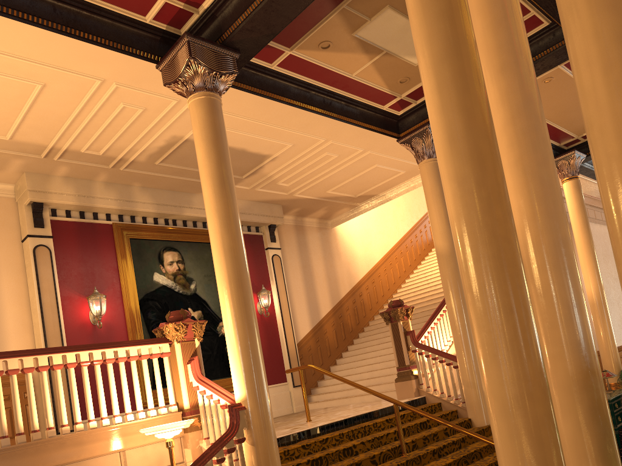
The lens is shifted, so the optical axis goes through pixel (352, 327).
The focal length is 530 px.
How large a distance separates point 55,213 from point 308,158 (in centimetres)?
452

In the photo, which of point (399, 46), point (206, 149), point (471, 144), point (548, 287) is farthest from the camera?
point (399, 46)

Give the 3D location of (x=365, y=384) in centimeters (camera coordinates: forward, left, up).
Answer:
(1146, -31, -125)

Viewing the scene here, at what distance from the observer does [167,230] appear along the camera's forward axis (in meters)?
10.4

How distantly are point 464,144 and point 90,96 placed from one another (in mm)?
5958

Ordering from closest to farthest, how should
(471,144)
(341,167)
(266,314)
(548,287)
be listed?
(471,144)
(548,287)
(341,167)
(266,314)

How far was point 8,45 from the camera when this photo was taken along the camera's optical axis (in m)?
5.68

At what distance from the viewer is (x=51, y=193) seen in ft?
28.5

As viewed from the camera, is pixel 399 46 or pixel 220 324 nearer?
pixel 399 46

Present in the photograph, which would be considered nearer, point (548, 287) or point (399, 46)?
point (548, 287)

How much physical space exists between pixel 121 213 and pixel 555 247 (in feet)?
28.5

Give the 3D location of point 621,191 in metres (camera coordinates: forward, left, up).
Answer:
(2.38, -1.20, 0.61)

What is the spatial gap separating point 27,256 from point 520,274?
8.55m

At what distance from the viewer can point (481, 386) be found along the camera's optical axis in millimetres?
8439

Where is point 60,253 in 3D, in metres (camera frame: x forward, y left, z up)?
(8.98, 4.98, 1.25)

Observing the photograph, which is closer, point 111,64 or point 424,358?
point 111,64

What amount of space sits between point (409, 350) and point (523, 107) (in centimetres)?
614

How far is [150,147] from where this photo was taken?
8441 mm

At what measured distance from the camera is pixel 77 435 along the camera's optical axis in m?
5.30

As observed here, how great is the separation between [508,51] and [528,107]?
42 cm

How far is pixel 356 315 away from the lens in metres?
14.3

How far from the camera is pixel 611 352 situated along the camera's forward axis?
1099 cm

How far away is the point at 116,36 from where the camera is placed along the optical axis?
5.45 meters
